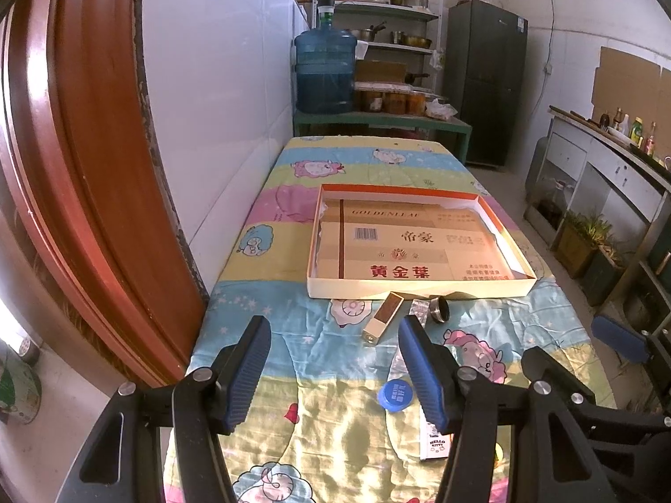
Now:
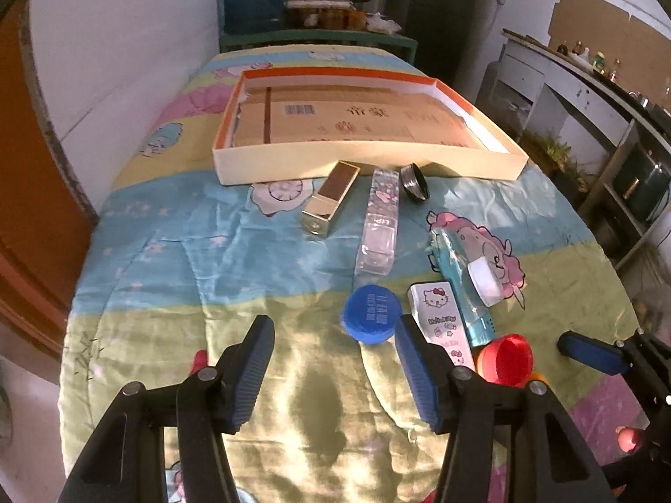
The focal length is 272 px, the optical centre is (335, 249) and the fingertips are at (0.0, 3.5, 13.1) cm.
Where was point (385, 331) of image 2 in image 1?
[400, 405]
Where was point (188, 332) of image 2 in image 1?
[286, 392]
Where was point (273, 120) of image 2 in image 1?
[345, 244]
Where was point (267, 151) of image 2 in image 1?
[344, 283]
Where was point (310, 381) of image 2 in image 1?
[354, 426]
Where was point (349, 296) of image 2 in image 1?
[384, 384]
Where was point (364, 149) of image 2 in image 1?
[409, 285]
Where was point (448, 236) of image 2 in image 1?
[455, 349]
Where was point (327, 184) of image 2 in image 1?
[380, 311]
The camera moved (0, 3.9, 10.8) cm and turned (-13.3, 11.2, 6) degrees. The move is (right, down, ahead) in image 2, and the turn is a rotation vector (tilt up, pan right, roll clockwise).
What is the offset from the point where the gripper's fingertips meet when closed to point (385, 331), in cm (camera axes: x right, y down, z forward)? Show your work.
In image 1: (400, 405)
Lens distortion: too large to triangulate
Estimated depth: about 12.0 cm
Right of the camera: about 2.3 cm
Down from the camera: about 3.8 cm
Offset = (right, down, depth) - fingertips = (2.3, 3.8, 12.0) - (0.0, 3.5, 13.1) = (2.3, 0.3, -1.1) cm
Between the fingers? maybe
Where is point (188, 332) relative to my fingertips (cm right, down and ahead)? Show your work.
In image 1: (286, 392)
Lens distortion: too large to triangulate
Estimated depth: about 12.3 cm
Right of the camera: about -7.7 cm
Down from the camera: about 4.3 cm
Offset = (right, down, depth) - fingertips = (-7.7, 4.3, 12.3) - (0.0, 3.5, 13.1) = (-7.7, 0.8, -0.8) cm
Between the fingers? no
